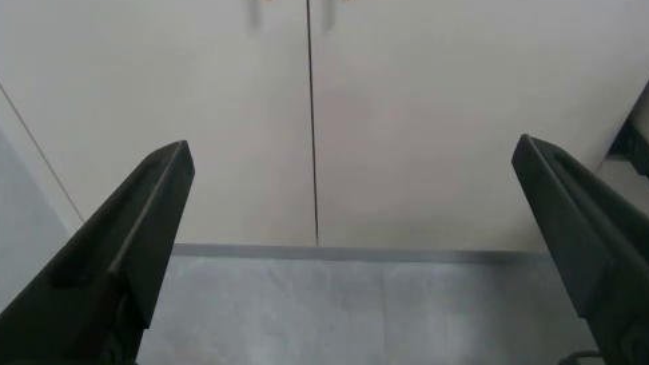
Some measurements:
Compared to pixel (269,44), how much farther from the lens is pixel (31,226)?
168 millimetres.
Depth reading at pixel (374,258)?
912 millimetres.
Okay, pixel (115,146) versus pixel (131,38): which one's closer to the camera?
Pixel (131,38).
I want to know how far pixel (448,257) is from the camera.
903 millimetres.
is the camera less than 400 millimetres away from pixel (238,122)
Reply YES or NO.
NO.
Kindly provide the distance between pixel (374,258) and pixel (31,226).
618 millimetres.
